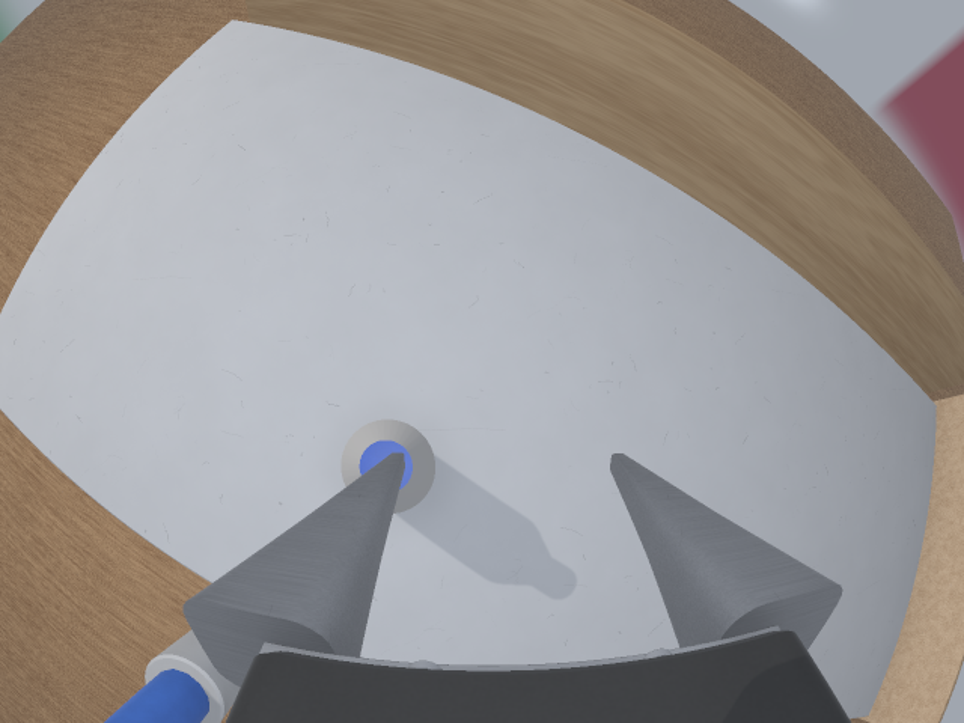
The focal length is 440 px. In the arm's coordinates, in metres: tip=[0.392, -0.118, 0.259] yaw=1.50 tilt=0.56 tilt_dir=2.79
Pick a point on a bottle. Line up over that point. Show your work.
Bottle: at (383, 449)
Spot straight below the gripper: (436, 465)
Offset right in the picture ≈ -0.044 m
Offset up in the picture ≈ 0.007 m
Picture right, in the arm's axes = (cos(yaw), sin(yaw)) = (cos(1.50), sin(1.50)) = (0.071, 0.997)
Picture up, in the arm's axes = (-sin(yaw), cos(yaw)) = (-0.997, 0.071)
Move = offset right · picture right + offset up · picture up = -0.044 · (0.071, 0.997) + 0.007 · (-0.997, 0.071) = (-0.010, -0.043) m
New position = tip + move = (0.392, -0.118) + (-0.010, -0.043) = (0.382, -0.161) m
Distance to move = √((-0.010)² + (-0.043)²) = 0.044 m
Already lined up (within 0.02 m)? 0.044 ≥ 0.02, so no
